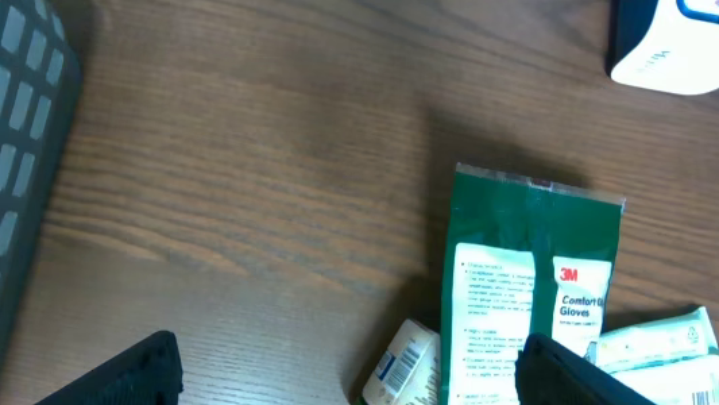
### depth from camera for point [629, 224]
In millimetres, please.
348 millimetres

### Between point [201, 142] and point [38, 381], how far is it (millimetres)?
197 millimetres

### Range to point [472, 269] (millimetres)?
244 millimetres

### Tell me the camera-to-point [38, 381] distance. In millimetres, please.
287 millimetres

